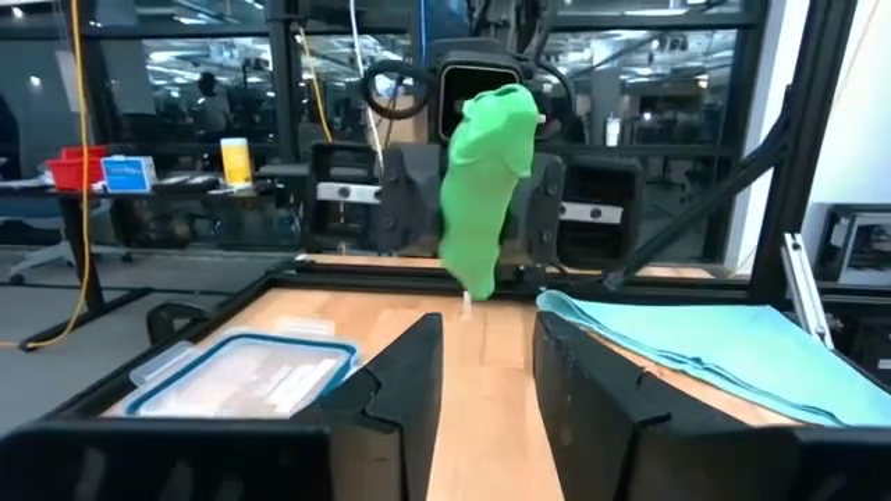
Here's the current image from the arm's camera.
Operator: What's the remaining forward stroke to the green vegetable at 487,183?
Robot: 5.2cm.
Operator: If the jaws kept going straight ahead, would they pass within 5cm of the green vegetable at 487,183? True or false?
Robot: True.
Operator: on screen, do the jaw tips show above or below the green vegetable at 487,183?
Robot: Below.
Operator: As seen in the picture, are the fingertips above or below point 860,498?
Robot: Above.
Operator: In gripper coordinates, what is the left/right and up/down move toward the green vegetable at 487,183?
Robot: Right 0.2cm, then up 2.7cm.
